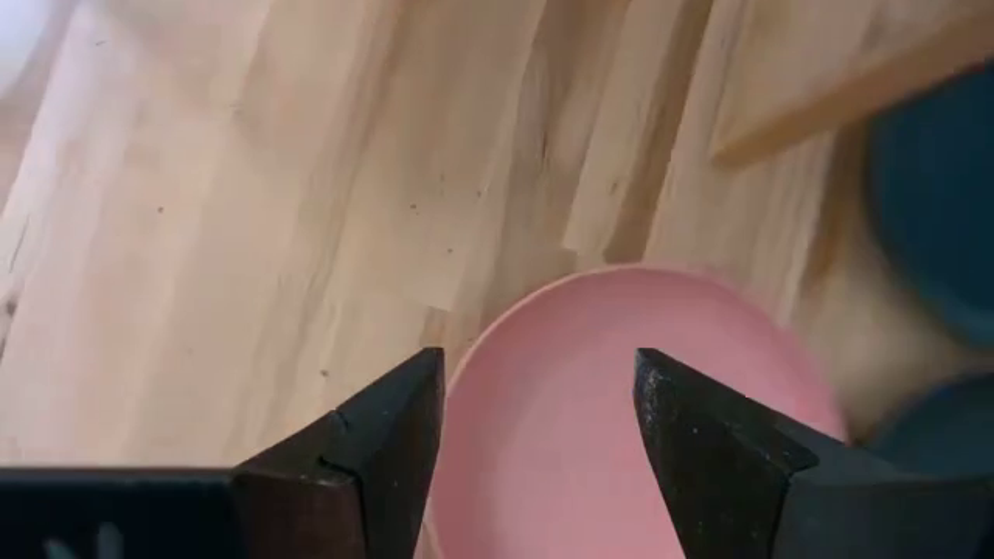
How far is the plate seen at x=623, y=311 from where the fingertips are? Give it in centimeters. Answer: 16.7 cm away.
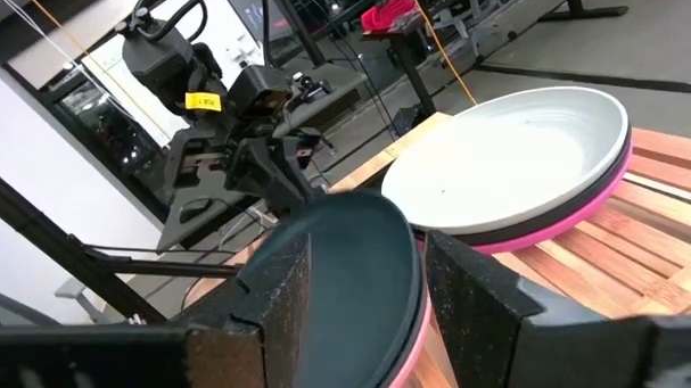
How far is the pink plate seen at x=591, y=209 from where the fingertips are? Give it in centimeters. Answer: 20.3 cm away.
